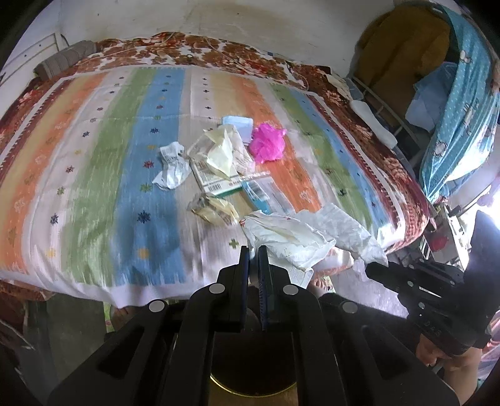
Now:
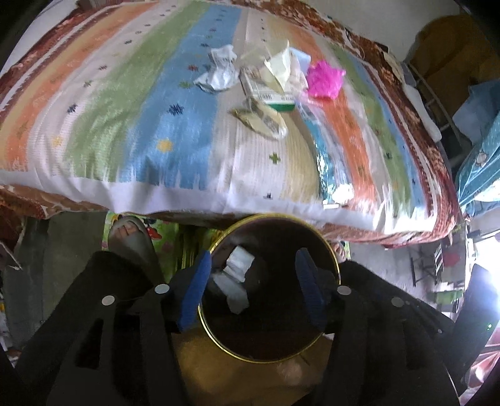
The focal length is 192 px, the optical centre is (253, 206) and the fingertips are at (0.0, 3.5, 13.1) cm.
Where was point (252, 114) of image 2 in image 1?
[207, 208]
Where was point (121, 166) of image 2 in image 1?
[114, 274]
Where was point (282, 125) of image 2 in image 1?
[233, 216]
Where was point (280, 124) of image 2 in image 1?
[231, 215]
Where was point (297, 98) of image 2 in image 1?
[243, 178]
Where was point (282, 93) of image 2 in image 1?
[229, 179]
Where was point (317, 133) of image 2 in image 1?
[266, 208]
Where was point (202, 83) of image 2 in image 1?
[160, 184]
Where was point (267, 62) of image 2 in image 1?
[209, 160]
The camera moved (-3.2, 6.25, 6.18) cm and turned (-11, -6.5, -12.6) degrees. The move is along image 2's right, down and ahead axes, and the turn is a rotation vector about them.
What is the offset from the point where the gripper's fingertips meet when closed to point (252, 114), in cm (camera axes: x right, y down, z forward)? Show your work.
In image 1: (207, 208)
Lens distortion: too large to triangulate
Estimated depth ≈ 24.8 cm
Right of the camera ≈ 0.0 cm
Down from the camera ≈ -13.0 cm
From the fingertips = (right, down, depth) - fingertips = (0.0, -13.0, 24.8) - (0.0, 3.5, 13.1) = (0.0, -16.5, 11.7) cm
If I closed now, would that point be between the fingertips? no
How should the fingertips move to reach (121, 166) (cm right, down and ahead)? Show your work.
In image 1: (114, 274)
Lens distortion: too large to triangulate
Estimated depth ≈ 19.6 cm
Right of the camera ≈ -16.5 cm
Down from the camera ≈ -5.1 cm
From the fingertips = (right, down, depth) - fingertips = (-16.5, -5.1, 19.6) - (0.0, 3.5, 13.1) = (-16.5, -8.6, 6.5) cm
If I closed now, would that point be between the fingertips? no
